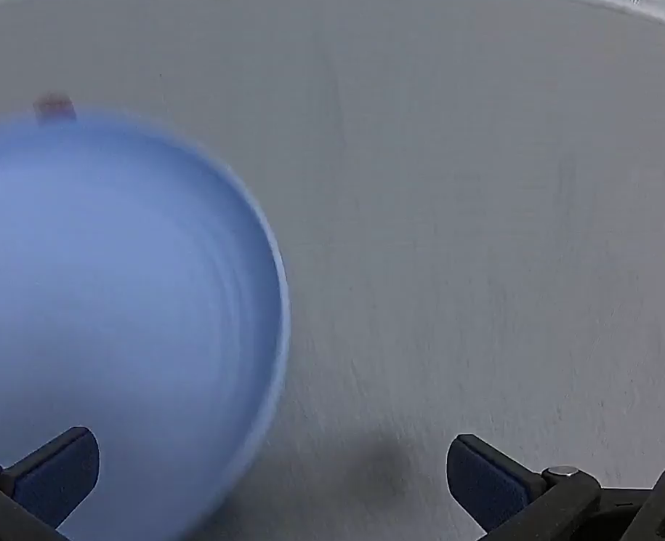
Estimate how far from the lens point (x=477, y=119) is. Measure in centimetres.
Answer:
29.8cm from the camera.
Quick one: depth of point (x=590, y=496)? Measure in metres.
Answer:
It's 0.080m away.
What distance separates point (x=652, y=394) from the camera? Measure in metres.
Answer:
It's 0.214m away.
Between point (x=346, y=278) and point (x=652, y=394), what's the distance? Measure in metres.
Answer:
About 0.152m, straight-line.
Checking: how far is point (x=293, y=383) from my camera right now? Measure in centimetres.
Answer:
Somewhere near 19.4cm.
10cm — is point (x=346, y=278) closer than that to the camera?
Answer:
no
